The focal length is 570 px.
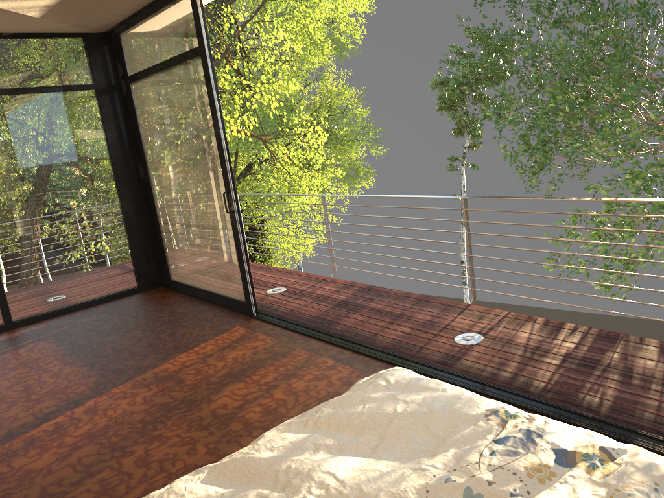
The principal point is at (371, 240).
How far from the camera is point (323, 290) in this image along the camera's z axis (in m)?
4.90

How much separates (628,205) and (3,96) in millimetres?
6405

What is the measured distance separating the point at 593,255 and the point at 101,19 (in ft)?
13.8

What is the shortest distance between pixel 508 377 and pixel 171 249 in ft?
12.0

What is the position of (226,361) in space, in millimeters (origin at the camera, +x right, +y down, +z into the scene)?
(-926, 770, 3644)

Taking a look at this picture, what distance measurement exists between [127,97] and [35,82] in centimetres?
75

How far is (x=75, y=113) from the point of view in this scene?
5.24 meters

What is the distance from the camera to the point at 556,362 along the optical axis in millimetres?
3015

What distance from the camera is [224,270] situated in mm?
4654

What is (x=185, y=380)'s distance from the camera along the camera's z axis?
343 cm

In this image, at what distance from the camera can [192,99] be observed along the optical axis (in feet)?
14.4

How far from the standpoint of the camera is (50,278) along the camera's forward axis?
17.1ft

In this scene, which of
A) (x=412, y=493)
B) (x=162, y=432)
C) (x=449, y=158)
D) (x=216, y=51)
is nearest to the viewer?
(x=412, y=493)

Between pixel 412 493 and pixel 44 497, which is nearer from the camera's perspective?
pixel 412 493

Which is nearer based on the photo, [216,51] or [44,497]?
[44,497]

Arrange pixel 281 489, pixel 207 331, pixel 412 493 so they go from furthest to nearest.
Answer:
pixel 207 331 → pixel 281 489 → pixel 412 493

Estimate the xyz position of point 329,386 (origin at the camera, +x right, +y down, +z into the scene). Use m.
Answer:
(-0.23, 0.79, 3.11)

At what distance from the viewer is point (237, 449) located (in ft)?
8.52

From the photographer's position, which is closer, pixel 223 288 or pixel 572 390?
pixel 572 390

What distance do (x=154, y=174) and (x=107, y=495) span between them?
11.5 feet

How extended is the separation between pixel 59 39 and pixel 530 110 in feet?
20.4

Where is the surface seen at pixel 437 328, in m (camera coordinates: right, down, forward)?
(0.42, 0.57, 3.71)

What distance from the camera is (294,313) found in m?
4.40
